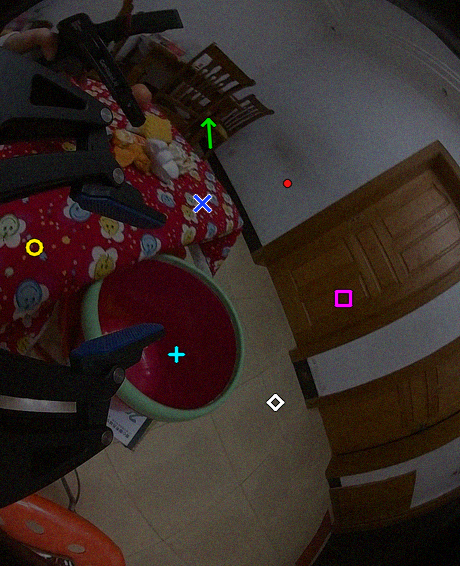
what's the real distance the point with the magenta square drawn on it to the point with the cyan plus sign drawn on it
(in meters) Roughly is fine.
1.6 m
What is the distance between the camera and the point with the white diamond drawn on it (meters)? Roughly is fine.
1.2 m
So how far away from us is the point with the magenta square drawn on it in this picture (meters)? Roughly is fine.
1.5 m
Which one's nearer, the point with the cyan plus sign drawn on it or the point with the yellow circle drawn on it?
the point with the yellow circle drawn on it
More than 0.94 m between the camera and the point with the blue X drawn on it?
no
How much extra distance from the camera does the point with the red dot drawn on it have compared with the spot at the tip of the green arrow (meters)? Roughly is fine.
0.4 m
